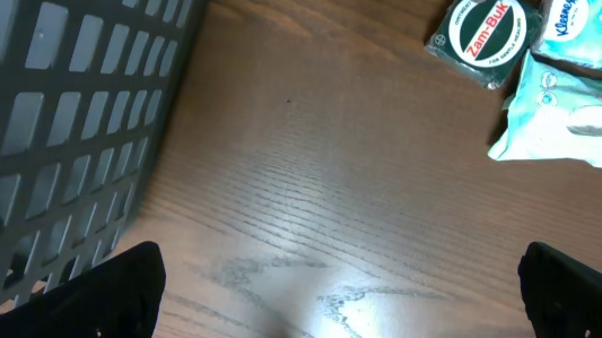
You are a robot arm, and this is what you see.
Operator: fingertips—the green-and-white tissue pack at (600, 19) distance? Answer in a sentence.
Robot: The distance separating the green-and-white tissue pack at (600, 19) from the fingertips is 27.2 centimeters.
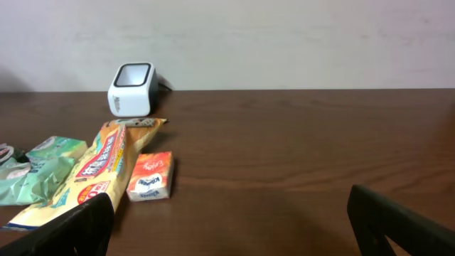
Operator: fingertips—the yellow snack bag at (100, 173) distance? Answer in a sentence.
Robot: The distance separating the yellow snack bag from the fingertips is 26.1 centimeters.
